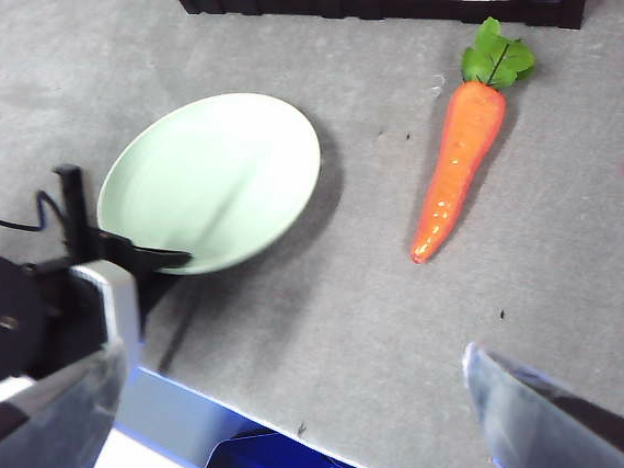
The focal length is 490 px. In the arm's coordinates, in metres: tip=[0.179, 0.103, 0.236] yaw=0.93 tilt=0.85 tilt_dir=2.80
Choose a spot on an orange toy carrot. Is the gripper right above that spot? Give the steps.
Orange toy carrot: pixel (496, 60)
Spot straight below the gripper: (401, 436)
Gap right in the picture ~ 0.093 m
Gap up in the picture ~ 0.250 m
Picture right, in the arm's axes = (cos(yaw), sin(yaw)) = (cos(0.93), sin(0.93)) = (0.598, 0.802)
Picture up, in the arm's axes = (-sin(yaw), cos(yaw)) = (-0.802, 0.598)
Move = gap right * picture right + gap up * picture up = 0.093 * (0.598, 0.802) + 0.250 * (-0.802, 0.598) = (-0.145, 0.224) m
New position = tip + move = (0.179, 0.103) + (-0.145, 0.224) = (0.034, 0.327) m
Distance to move = sqrt((-0.145)**2 + 0.224**2) = 0.267 m
Lined up (within 0.02 m)? 0.267 >= 0.02, so no
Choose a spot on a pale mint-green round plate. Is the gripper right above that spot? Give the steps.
Pale mint-green round plate: pixel (215, 181)
Spot straight below the gripper: (401, 436)
Gap right in the picture ~ -0.151 m
Gap up in the picture ~ 0.222 m
Picture right, in the arm's axes = (cos(yaw), sin(yaw)) = (cos(0.93), sin(0.93)) = (0.598, 0.802)
Picture up, in the arm's axes = (-sin(yaw), cos(yaw)) = (-0.802, 0.598)
Move = gap right * picture right + gap up * picture up = -0.151 * (0.598, 0.802) + 0.222 * (-0.802, 0.598) = (-0.268, 0.012) m
New position = tip + move = (0.179, 0.103) + (-0.268, 0.012) = (-0.089, 0.115) m
Distance to move = sqrt((-0.268)**2 + 0.012**2) = 0.268 m
Lined up (within 0.02 m)? 0.268 >= 0.02, so no
